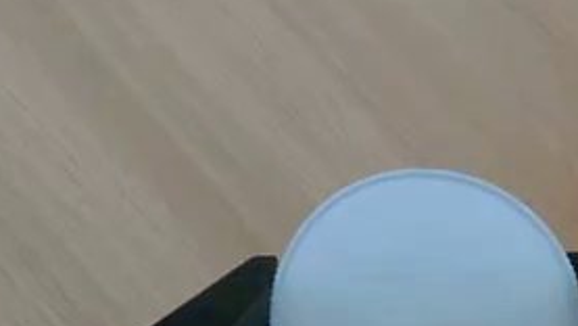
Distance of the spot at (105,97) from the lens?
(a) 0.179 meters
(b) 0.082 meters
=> (a)
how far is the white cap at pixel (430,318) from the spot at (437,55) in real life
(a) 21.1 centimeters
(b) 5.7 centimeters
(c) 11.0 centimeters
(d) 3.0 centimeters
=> (c)
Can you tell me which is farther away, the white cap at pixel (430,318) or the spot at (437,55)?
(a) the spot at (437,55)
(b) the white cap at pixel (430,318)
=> (a)
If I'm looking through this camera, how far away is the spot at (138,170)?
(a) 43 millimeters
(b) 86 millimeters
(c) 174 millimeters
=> (c)
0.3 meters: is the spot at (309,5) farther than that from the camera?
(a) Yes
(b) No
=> (b)
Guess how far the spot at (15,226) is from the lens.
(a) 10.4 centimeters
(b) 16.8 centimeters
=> (b)
